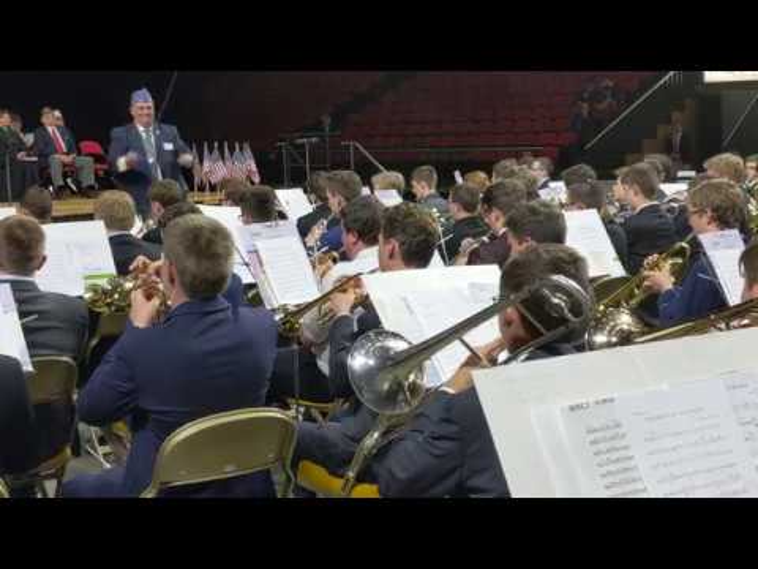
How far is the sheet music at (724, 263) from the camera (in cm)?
368.2
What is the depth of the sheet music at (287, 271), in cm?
401.2
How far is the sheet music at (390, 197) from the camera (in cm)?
723.2
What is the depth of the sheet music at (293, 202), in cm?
707.4
